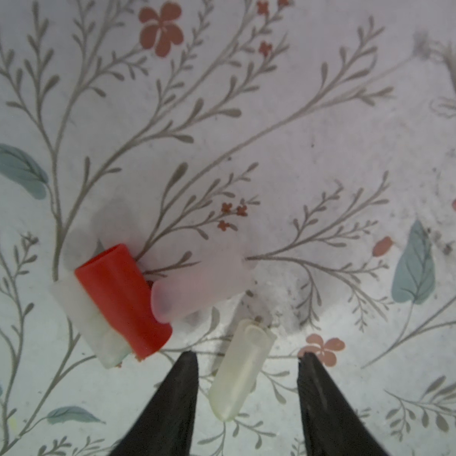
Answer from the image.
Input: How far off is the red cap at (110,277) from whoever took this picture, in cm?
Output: 8.6 cm from the camera.
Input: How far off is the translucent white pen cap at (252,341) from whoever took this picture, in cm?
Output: 10.6 cm from the camera.
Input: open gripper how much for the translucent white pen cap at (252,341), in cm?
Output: Roughly 1.7 cm.
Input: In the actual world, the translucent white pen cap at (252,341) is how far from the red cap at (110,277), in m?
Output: About 0.060 m.
